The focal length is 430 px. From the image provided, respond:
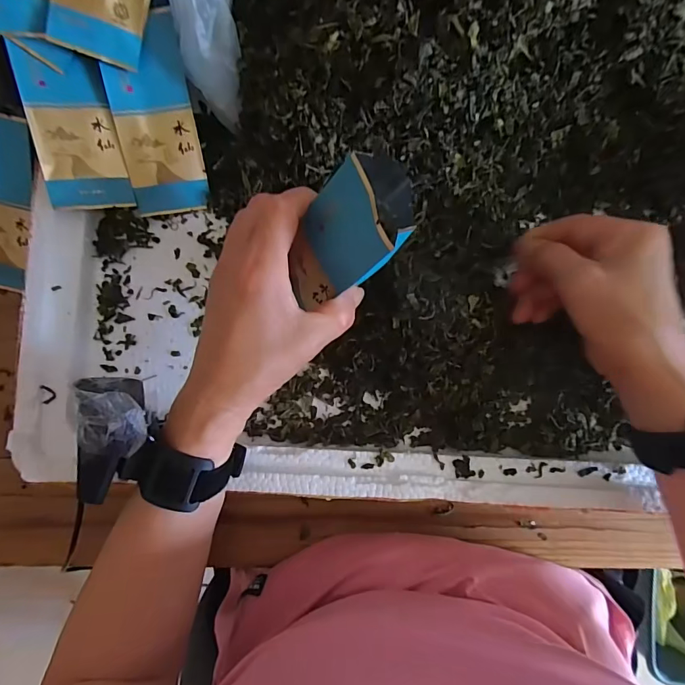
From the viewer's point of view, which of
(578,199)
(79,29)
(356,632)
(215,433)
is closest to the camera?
(356,632)

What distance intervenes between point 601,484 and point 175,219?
37.0cm

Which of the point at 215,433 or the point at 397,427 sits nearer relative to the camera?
the point at 215,433

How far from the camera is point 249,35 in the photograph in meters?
0.303

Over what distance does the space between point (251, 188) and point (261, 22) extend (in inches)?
4.04

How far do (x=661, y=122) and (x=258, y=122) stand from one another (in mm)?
281

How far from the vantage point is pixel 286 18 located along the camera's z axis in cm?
28.8

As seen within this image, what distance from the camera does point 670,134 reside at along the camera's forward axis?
0.322 m

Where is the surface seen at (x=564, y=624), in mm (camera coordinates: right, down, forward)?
(145, 185, 271)

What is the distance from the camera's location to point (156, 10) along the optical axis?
30.4cm

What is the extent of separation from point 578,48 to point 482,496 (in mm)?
292

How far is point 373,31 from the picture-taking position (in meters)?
0.260

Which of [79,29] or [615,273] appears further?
[79,29]

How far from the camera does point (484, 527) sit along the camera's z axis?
13.01 inches

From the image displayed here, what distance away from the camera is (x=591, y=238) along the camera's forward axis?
26.9 centimetres

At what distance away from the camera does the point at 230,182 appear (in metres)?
0.326

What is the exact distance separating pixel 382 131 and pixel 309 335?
15.1 centimetres

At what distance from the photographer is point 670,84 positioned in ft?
0.959

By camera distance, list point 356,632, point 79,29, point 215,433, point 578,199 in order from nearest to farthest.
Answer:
1. point 356,632
2. point 215,433
3. point 79,29
4. point 578,199

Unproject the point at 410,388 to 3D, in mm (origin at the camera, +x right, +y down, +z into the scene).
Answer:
(47, 34, 300)

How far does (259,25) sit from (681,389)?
341mm

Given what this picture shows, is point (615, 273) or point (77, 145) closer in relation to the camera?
point (615, 273)

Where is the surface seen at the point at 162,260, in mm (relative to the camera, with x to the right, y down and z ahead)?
(-141, -63, 333)
